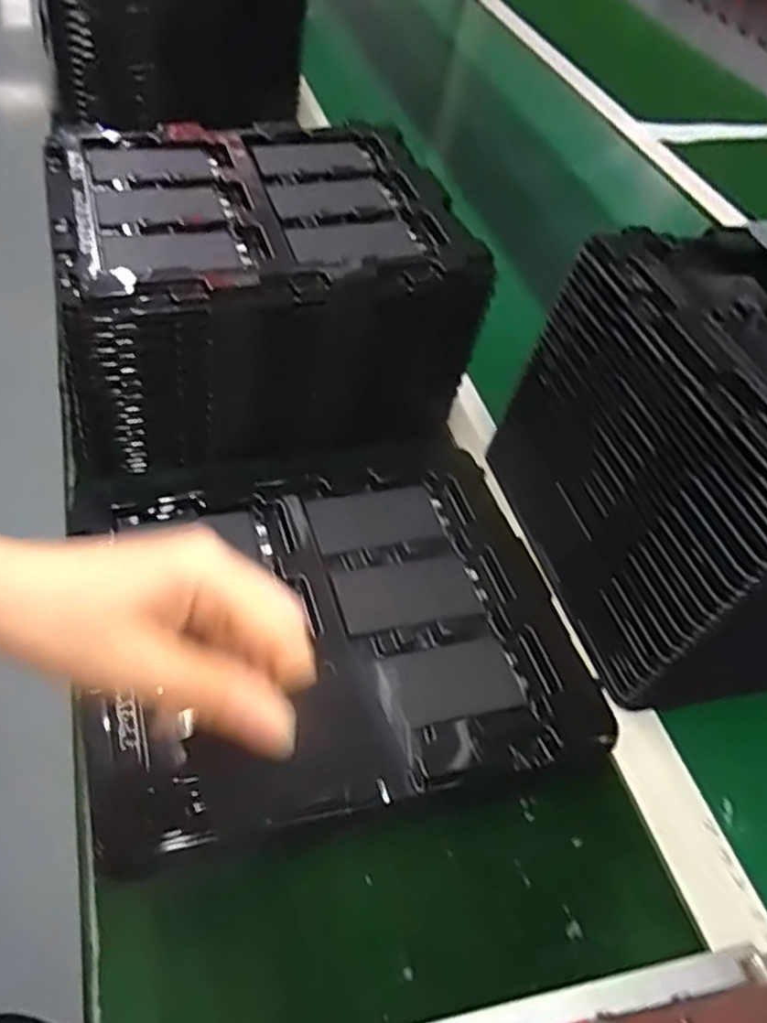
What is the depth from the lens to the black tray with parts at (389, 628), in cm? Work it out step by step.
Edges: (86, 790), (614, 719)
Actual span parallel to the image plane ≈ 31.0 cm
Span in pixels = √((614 - 86)² + (790 - 719)²) = 533 px
Focal length ≈ 720 px
Depth = focal length · actual span / span in pixels = 720 · 31.0 / 533 = 41.9 cm
